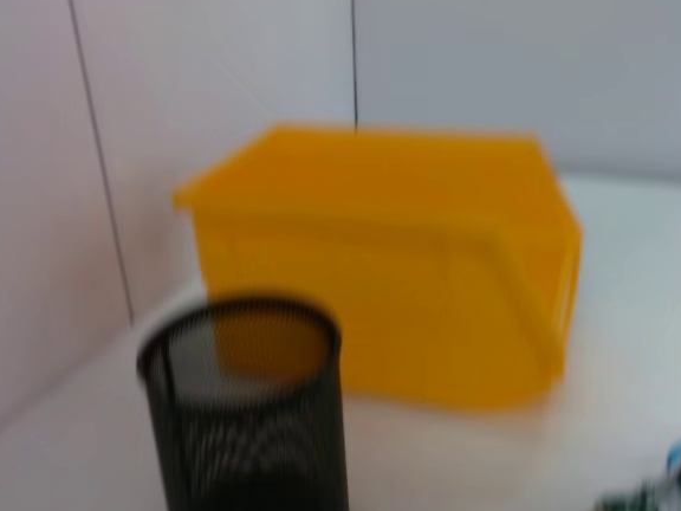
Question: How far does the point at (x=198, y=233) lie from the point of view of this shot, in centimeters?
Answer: It's 41.4 centimeters away.

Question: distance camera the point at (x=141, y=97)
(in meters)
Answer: 0.493 meters from the camera.

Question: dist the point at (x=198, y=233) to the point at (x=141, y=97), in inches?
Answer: 5.3 inches or so.

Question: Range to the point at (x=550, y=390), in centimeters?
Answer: I'd say 42.7 centimeters.

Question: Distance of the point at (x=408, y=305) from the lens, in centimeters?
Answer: 38.8 centimeters or so.

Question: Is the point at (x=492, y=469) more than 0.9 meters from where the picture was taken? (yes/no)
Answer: No.

